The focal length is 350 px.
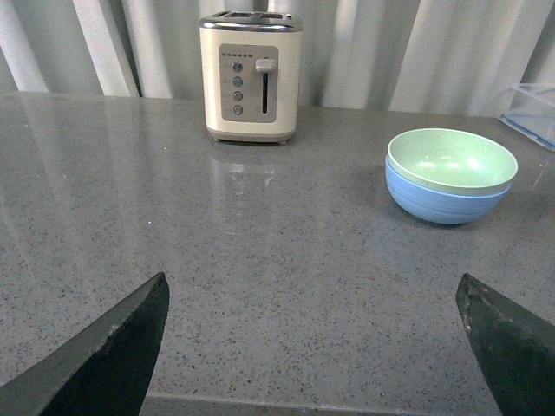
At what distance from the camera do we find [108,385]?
0.071 meters

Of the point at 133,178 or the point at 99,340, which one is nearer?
the point at 99,340

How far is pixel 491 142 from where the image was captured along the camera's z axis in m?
0.404

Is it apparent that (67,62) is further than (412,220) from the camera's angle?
Yes

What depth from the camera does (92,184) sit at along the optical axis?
0.450 metres

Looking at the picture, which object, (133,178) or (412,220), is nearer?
(412,220)

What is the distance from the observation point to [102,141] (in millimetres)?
578

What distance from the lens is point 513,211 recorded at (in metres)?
0.425

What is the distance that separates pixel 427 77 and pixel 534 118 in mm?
219

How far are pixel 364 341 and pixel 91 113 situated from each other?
0.701 m

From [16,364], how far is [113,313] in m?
0.220

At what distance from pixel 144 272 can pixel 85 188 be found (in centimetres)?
19.8

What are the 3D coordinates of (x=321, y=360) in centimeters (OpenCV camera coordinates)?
(3.1, 10.3, 24.2)

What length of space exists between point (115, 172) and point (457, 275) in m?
0.441

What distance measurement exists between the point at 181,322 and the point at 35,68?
31.34 inches

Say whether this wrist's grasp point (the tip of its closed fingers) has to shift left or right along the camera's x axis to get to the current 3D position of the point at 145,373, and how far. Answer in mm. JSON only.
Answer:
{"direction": "left", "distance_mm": 42}

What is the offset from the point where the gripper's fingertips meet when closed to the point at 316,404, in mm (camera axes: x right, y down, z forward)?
(16, 99, 114)

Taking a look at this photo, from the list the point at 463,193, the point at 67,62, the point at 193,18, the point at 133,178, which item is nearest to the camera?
the point at 463,193

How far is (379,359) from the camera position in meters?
0.244

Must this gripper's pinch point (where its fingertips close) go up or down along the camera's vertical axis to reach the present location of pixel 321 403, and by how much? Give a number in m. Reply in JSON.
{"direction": "down", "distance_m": 0.098}

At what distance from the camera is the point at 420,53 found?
0.708 m

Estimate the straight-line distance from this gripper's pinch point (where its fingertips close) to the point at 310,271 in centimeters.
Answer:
22.1

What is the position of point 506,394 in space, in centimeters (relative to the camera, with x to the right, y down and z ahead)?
(5.5, 4.3, 8.2)

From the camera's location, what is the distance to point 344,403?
217 mm

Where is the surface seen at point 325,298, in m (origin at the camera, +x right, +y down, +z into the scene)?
(0.041, 0.072, 0.291)

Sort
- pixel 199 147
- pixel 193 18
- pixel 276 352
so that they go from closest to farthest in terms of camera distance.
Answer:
1. pixel 276 352
2. pixel 199 147
3. pixel 193 18

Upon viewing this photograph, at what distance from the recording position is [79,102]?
76.8 cm
